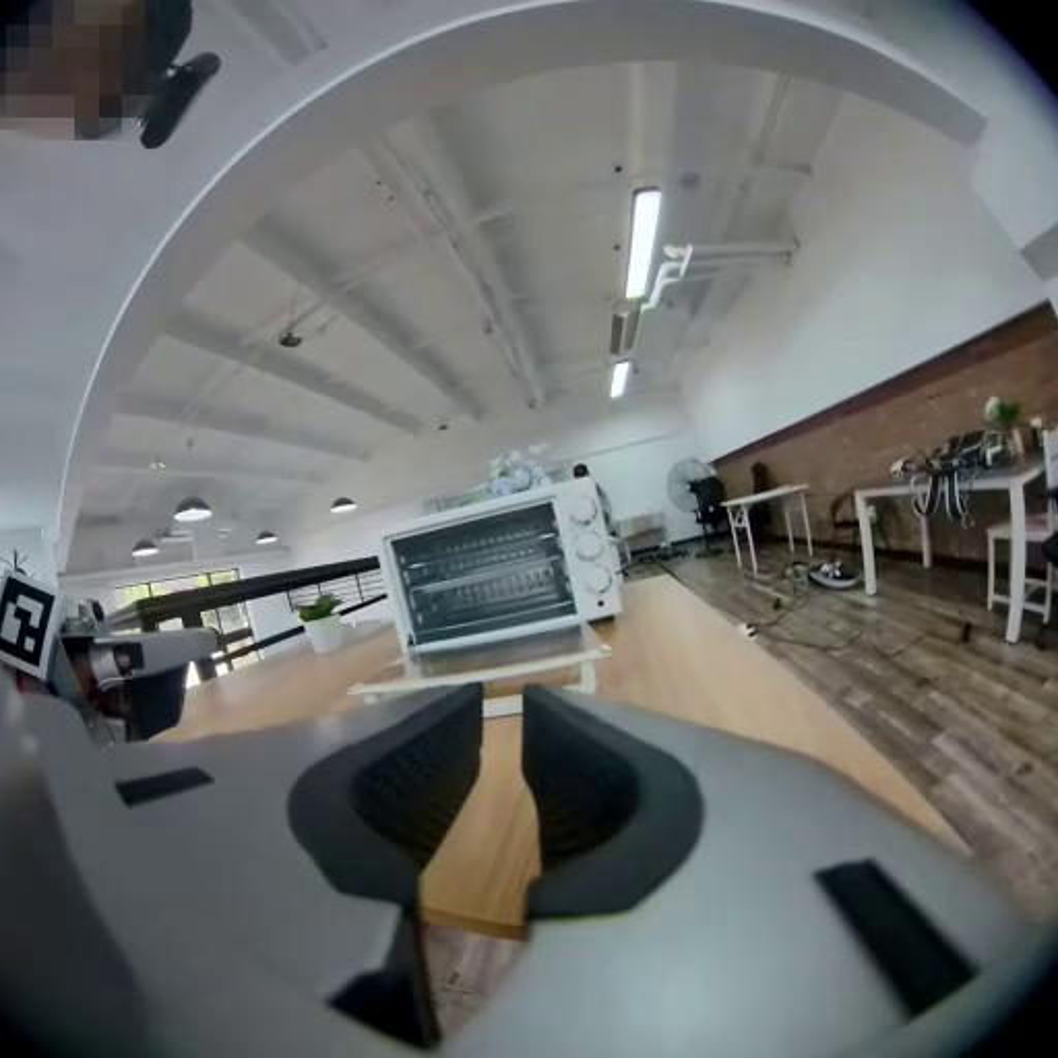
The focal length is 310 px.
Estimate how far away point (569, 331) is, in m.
3.851
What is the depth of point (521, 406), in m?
6.000
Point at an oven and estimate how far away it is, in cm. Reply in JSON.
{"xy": [525, 563], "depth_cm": 57.5}
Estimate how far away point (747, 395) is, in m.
3.295
